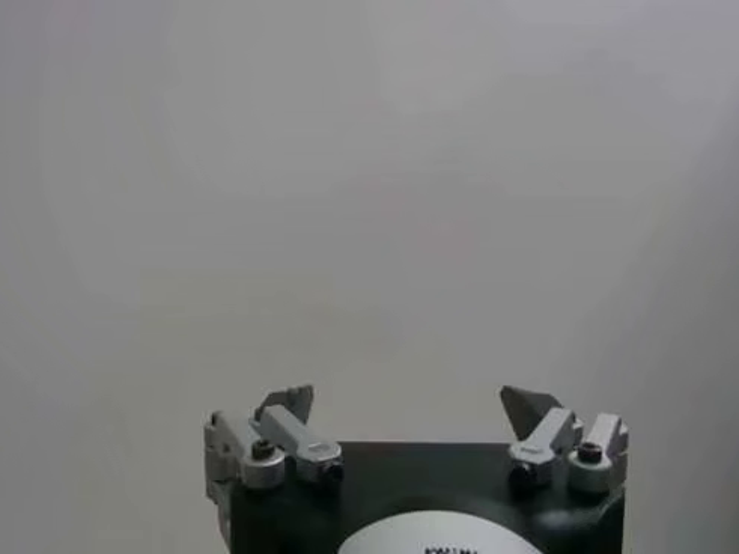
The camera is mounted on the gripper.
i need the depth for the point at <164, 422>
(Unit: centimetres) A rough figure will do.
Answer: 53
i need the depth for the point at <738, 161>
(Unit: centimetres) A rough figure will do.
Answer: 65
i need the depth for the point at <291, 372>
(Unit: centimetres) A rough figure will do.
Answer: 55
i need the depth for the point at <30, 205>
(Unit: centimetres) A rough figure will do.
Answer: 51
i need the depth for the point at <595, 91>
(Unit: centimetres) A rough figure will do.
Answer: 63
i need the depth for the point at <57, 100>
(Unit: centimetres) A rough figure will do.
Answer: 52
